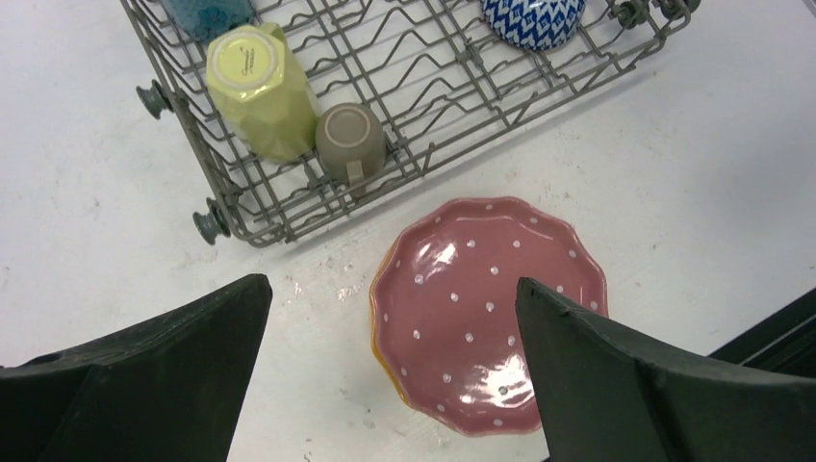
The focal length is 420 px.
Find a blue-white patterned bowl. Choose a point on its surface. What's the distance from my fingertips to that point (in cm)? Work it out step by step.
Where the fingertips would meet: at (391, 283), depth: about 14.9 cm
Blue-white patterned bowl: at (534, 23), depth: about 42.0 cm
Ahead = object depth - fingertip depth = 42.0 - 14.9 = 27.1 cm
Right of the fingertips: about 13.6 cm
Down from the fingertips: about -23.3 cm
Total distance = sqrt(ahead^2 + right^2 + down^2) = sqrt(27.1^2 + 13.6^2 + (-23.3)^2) = 38.2 cm
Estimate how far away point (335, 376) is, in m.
0.39
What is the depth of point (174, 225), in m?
0.40
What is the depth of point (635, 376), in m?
0.07
